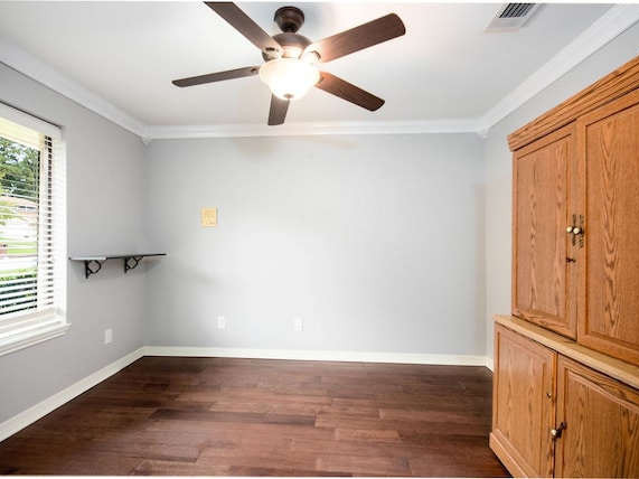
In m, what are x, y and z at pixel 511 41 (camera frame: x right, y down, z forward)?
(1.13, -1.17, 1.87)

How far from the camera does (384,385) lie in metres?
2.58

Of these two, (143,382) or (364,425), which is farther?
(143,382)

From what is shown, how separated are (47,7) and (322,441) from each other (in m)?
2.82

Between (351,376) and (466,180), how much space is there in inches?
84.3

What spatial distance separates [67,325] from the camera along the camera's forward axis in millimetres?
2156

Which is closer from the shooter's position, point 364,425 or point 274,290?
point 364,425

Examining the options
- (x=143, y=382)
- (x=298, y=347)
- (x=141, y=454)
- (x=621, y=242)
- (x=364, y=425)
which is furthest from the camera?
(x=298, y=347)

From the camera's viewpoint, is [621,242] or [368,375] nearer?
[621,242]

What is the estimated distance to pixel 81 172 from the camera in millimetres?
2311

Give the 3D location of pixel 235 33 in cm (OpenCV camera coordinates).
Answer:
(-48, -118, 172)

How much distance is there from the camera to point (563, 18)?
66.8 inches

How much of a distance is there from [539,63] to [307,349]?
2.94 metres

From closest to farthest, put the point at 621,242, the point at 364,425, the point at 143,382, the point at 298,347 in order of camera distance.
1. the point at 621,242
2. the point at 364,425
3. the point at 143,382
4. the point at 298,347

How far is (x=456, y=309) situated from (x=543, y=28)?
2.25m

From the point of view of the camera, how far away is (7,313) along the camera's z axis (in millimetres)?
1864

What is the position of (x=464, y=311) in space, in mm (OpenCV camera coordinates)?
(1402, 701, 3036)

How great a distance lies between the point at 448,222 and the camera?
120 inches

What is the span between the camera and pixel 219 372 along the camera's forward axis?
275 centimetres

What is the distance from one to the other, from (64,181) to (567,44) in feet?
11.4

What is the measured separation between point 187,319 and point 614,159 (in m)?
3.32

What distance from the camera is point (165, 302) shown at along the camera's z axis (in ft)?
10.2

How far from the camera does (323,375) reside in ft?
8.96
